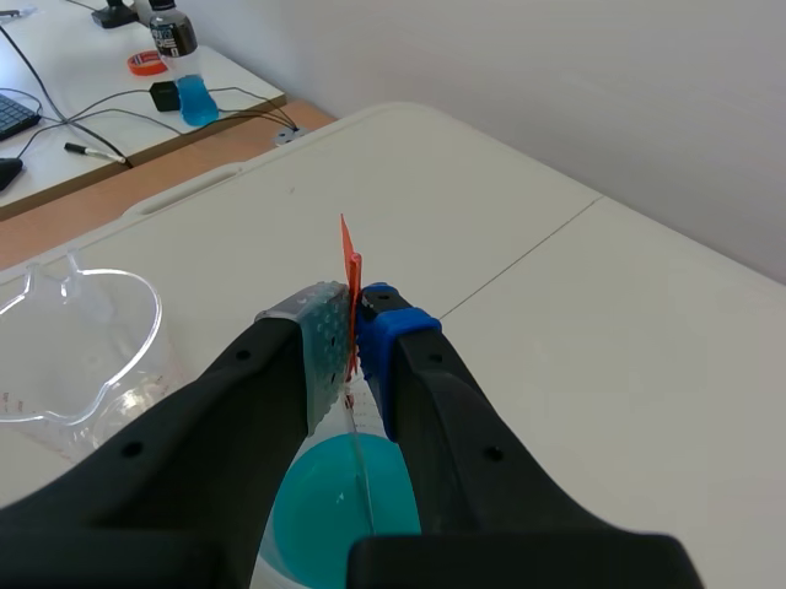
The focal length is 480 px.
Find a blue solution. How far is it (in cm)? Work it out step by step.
Location: (198, 107)
Opposite edges: (180, 107), (208, 93)
Span in the image = √((208 − 180)² + (107 − 93)²) = 31 px
Actual span ≈ 5.9 cm
Distance = focal length × actual span / span in the image = 480 × 5.9 / 31 = 91.4 cm
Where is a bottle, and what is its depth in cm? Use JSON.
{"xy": [170, 25], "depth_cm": 79.2}
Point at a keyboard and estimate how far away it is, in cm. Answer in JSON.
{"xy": [22, 115], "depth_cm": 93.4}
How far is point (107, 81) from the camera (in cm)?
105.5
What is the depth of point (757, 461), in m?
0.271
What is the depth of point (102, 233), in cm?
40.6
